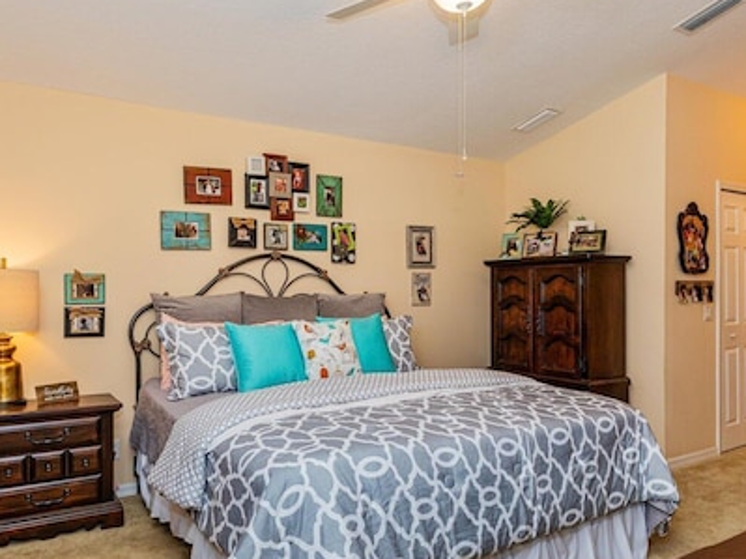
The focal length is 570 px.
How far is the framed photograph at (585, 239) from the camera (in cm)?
416.8
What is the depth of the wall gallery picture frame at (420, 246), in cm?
464.1
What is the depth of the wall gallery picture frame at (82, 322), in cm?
344.3
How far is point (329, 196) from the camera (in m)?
4.23
